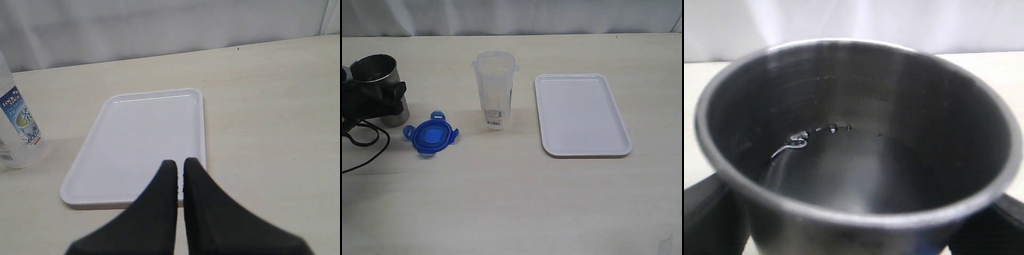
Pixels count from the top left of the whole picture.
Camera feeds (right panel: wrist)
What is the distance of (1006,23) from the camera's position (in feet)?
1.622

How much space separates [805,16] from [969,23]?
0.963 feet

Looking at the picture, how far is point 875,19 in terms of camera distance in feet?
1.372

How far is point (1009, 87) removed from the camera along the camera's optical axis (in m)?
0.389

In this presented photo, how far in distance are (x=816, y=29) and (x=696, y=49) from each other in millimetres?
171

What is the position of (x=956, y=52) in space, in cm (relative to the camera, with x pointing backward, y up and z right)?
(-50.4, 12.0, 19.8)

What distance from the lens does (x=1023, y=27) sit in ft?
1.671

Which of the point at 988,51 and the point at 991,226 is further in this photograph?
the point at 988,51

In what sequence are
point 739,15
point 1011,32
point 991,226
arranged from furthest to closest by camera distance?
1. point 1011,32
2. point 739,15
3. point 991,226

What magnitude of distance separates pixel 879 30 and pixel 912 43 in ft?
0.232

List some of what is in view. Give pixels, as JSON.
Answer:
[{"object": "grey steel cup", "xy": [854, 154]}]

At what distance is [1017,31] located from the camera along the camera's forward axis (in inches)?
20.15

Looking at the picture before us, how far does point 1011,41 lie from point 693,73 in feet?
1.846

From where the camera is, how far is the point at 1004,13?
48.2 cm

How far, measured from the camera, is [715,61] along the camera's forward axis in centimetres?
38.7

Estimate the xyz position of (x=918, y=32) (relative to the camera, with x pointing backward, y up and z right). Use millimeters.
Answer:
(-455, 145, 115)

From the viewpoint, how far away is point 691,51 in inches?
14.56

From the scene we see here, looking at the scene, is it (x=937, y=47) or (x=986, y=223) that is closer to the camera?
(x=986, y=223)
